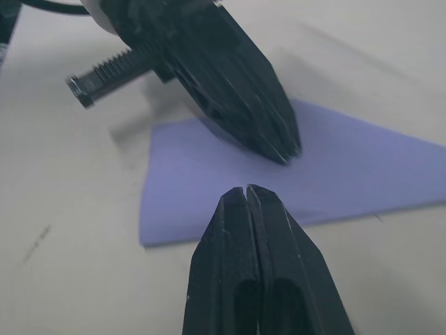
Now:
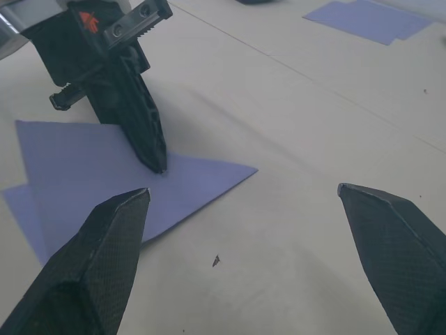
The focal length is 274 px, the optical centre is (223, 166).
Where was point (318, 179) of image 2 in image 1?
out of view
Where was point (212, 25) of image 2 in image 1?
out of view
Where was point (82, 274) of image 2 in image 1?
on the gripper
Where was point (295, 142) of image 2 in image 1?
out of view
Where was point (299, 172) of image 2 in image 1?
out of view
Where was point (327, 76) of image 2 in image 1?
out of view
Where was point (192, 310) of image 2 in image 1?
out of view
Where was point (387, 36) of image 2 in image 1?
out of view
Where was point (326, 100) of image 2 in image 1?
out of view
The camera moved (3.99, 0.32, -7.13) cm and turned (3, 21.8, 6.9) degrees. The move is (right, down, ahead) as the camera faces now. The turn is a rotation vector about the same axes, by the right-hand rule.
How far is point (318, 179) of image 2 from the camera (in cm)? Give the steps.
In image 1: out of view, so can't triangulate
Depth by eye ~ 19.6 cm
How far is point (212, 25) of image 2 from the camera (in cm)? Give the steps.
In image 1: out of view, so can't triangulate
Depth by eye ~ 36.9 cm
